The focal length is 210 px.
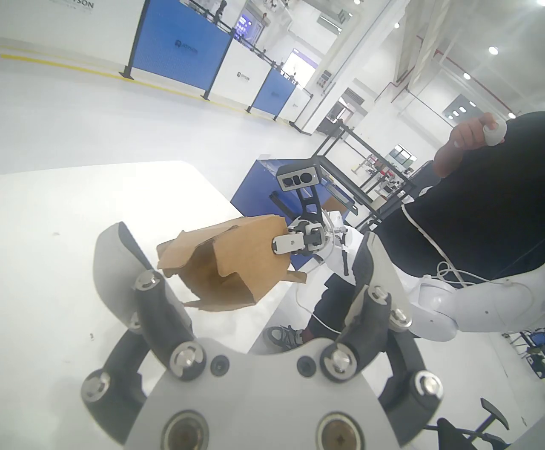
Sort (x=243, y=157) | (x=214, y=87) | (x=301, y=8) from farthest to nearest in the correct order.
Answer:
(x=301, y=8)
(x=214, y=87)
(x=243, y=157)

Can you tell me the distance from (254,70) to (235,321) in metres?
4.748

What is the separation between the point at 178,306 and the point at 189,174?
0.717 metres

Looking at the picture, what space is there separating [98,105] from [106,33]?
111.7 cm

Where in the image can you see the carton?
[230, 263]

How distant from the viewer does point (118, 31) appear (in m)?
2.148

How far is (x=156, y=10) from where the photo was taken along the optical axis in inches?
88.06

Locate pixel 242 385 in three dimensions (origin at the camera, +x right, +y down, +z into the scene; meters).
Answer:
(-0.006, 0.044, 0.055)

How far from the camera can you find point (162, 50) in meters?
2.623

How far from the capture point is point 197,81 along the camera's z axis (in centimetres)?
329.7

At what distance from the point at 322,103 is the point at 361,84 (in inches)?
69.26

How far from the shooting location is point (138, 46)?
2408 millimetres

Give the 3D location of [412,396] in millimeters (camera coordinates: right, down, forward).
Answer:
(47, 55, 60)

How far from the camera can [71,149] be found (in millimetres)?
1334

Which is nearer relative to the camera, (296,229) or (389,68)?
(296,229)

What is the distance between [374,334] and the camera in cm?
6.8

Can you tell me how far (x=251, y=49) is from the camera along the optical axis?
356.3cm
